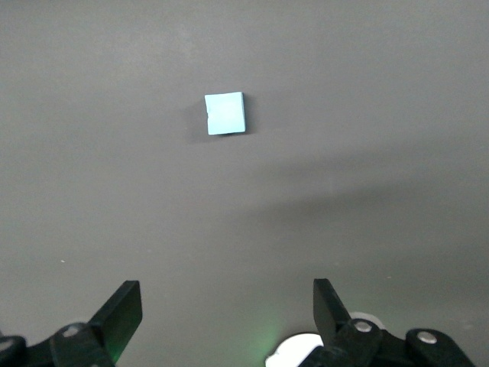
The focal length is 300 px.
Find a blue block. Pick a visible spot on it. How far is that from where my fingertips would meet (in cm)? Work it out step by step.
Where the fingertips would meet: at (228, 298), depth ≈ 16.4 cm
Blue block: at (225, 107), depth ≈ 46.5 cm
Ahead = object depth - fingertip depth = 46.5 - 16.4 = 30.1 cm
Right of the fingertips ≈ -2.4 cm
Down from the fingertips ≈ -18.7 cm
Straight-line distance = sqrt(ahead^2 + right^2 + down^2) = sqrt(30.1^2 + (-2.4)^2 + (-18.7)^2) = 35.5 cm
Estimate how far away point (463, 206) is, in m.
0.574
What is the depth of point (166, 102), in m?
0.520
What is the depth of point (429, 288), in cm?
62.8
